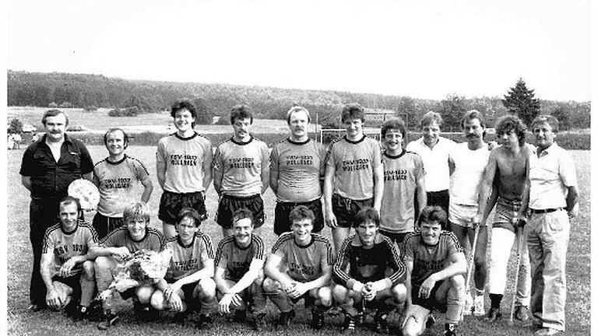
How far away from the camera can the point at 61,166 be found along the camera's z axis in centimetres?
563

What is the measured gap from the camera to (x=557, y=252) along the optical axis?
16.7 feet

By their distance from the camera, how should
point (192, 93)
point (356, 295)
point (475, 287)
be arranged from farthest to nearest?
point (192, 93)
point (475, 287)
point (356, 295)

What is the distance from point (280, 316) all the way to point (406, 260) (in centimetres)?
127

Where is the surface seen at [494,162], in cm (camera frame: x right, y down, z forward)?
(185, -6, 550)

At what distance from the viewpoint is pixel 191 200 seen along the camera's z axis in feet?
19.1

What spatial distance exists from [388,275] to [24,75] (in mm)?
34921

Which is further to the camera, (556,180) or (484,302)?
(484,302)

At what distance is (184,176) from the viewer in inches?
229

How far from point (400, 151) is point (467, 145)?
2.17 feet

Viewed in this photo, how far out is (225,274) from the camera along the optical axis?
534cm

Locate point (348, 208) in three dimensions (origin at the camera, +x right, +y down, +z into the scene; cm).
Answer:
(48, 40, 564)

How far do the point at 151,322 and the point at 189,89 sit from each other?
152 feet

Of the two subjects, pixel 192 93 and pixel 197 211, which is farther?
pixel 192 93

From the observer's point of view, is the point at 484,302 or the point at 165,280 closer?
the point at 165,280

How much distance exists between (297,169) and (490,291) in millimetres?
2159

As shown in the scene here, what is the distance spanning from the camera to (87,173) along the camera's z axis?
591cm

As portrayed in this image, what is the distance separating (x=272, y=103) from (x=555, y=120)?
4716 cm

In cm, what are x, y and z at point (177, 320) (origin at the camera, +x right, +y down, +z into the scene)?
(-110, 139, 527)

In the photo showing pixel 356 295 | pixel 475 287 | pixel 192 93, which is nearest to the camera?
pixel 356 295

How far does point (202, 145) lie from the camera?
594 centimetres

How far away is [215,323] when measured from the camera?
5.21 m

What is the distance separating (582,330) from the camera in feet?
17.1
